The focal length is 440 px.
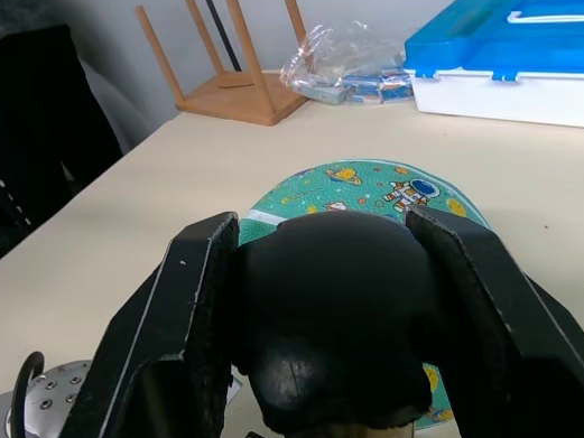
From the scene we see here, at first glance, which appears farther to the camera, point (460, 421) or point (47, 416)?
point (47, 416)

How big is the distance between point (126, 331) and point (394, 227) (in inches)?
1.96

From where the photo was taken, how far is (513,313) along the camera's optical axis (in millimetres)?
62

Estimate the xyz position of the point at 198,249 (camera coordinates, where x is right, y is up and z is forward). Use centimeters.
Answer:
(-1.6, -0.5, 7.5)

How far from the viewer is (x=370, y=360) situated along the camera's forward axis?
6.3 cm

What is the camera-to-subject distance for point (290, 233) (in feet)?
0.27

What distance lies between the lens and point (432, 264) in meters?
0.08

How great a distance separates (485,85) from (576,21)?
99 millimetres

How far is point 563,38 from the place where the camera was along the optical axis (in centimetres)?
42.5

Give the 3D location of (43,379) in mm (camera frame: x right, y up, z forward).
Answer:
(-138, -89, 243)

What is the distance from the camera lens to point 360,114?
608 millimetres

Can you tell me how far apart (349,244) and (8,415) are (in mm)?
240

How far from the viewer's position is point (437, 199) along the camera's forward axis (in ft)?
0.80

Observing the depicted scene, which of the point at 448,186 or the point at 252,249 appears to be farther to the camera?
the point at 448,186

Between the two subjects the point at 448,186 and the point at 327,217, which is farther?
the point at 448,186

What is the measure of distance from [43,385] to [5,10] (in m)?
1.07

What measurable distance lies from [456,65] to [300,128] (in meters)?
0.23

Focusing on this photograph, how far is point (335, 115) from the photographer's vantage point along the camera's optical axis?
24.69 inches

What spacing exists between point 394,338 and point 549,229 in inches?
14.17

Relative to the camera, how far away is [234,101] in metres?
0.76

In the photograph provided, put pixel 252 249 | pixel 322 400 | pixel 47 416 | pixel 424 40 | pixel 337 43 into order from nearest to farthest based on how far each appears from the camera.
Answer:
pixel 322 400 → pixel 252 249 → pixel 47 416 → pixel 424 40 → pixel 337 43

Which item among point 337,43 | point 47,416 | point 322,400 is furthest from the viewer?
point 337,43

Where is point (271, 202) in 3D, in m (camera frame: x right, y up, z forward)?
(-0.013, 0.010, 0.272)
